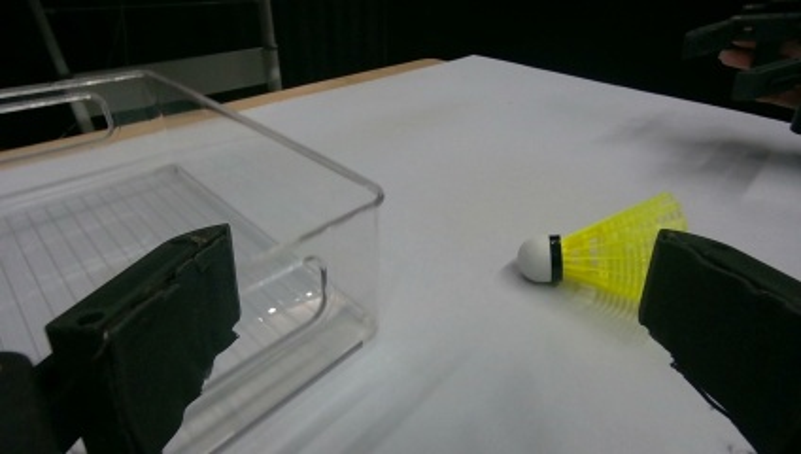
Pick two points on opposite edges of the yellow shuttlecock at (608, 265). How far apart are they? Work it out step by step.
True size ≈ 4.1 cm
Edges: (595, 224), (619, 296)
Apparent size = sqrt((619 - 595)^2 + (296 - 224)^2) = 76 px
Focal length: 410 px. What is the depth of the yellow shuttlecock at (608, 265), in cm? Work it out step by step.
Depth = focal length * true size / apparent size = 410 * 4.1 / 76 = 22.1 cm
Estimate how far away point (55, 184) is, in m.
0.304
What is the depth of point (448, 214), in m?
0.297
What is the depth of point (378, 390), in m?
0.180
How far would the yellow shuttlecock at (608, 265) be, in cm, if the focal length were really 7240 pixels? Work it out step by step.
Depth = focal length * true size / apparent size = 7240 * 4.1 / 76 = 390.6 cm
